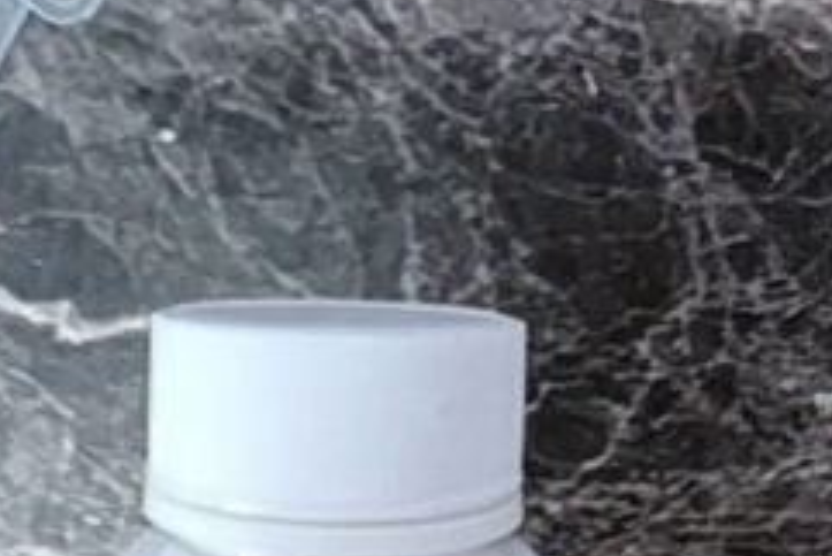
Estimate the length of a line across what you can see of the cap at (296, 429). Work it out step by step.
Real size ≈ 2.6 cm
Edges: (150, 429), (523, 429)
Size in the image = 523 - 150 = 373 px
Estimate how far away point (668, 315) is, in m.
0.11
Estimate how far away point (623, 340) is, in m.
0.11
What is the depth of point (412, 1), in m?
0.12
